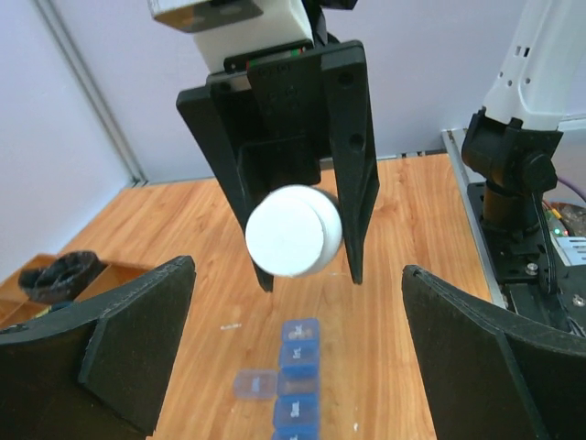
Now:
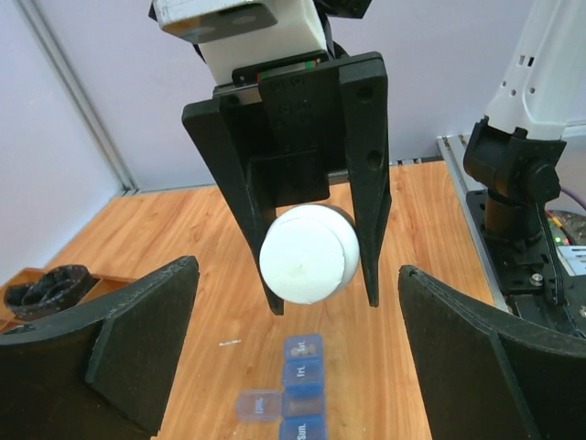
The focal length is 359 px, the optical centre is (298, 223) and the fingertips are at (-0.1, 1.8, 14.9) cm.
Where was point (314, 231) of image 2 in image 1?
[297, 207]
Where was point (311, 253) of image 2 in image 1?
[294, 228]
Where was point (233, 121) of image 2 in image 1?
[226, 107]
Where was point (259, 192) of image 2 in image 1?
[251, 176]
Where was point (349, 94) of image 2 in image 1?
[330, 81]
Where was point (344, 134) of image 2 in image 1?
[332, 119]
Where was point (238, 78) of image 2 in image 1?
[229, 66]
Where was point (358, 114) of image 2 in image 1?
[339, 99]
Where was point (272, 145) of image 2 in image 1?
[263, 131]
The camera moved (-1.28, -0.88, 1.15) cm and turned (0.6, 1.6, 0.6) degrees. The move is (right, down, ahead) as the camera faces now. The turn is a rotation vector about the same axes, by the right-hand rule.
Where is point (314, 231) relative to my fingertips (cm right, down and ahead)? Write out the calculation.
Match in image 1: (297, 207)
Lens distortion: small
Without the rotation = (297, 207) rotated by (-0.6, -1.6, -0.6) degrees = (287, 211)
Shift in x = 287 - 314 = -27 px
Pixels from centre = 287 - 298 = -11 px
Depth = (focal length × move right - pixels from centre × move ahead) / shift = (359 × (-1.28) - (-11) × 1.15) / (-27) = (-459.52 - (-12.65)) / (-27) = -446.87 / (-27) = 16.6 cm
Right of the camera = (x - centre x) × depth / focal length = (314 - 298) × 16.6 / 359 = 0.7 cm
Down from the camera = (y - centre y) × depth / focal length = (231 - 223) × 16.6 / 359 = 0.4 cm
From the fingertips = (right, down, depth) - fingertips = (0.7, 0.4, 16.6) - (-0.1, 1.8, 14.9) = (0.8, -1.4, 1.7) cm
Would the fingertips close on that exact spot? no
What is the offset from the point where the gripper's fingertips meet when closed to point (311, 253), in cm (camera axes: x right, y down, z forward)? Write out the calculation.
Match in image 1: (294, 228)
Lens distortion: small
Without the rotation = (294, 228) rotated by (-0.6, -1.6, -0.6) degrees = (284, 232)
Shift in x = 284 - 311 = -27 px
Pixels from centre = 284 - 298 = -14 px
Depth = (focal length × move right - pixels from centre × move ahead) / shift = (359 × (-1.28) - (-14) × 1.15) / (-27) = (-459.52 - (-16.1)) / (-27) = -443.42 / (-27) = 16.4 cm
Right of the camera = (x - centre x) × depth / focal length = (311 - 298) × 16.4 / 359 = 0.6 cm
Down from the camera = (y - centre y) × depth / focal length = (253 - 223) × 16.4 / 359 = 1.4 cm
From the fingertips = (right, down, depth) - fingertips = (0.6, 1.4, 16.4) - (-0.1, 1.8, 14.9) = (0.7, -0.4, 1.5) cm
Would the fingertips close on that exact spot? maybe
